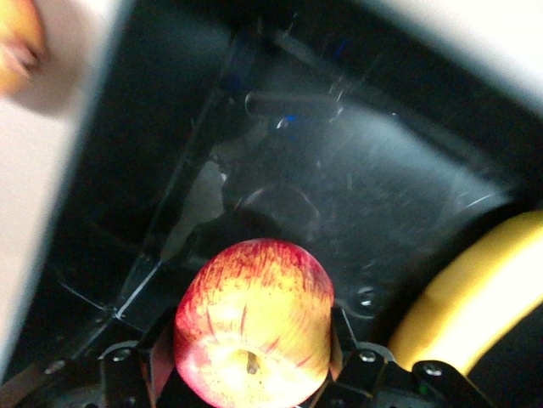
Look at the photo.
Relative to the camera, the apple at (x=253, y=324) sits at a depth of 0.118 m.
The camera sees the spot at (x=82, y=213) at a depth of 0.127 m.
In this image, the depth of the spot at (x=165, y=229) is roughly 0.217 m.
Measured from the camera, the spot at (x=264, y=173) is 0.202 m away.
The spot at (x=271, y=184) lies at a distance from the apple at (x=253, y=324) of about 0.102 m.
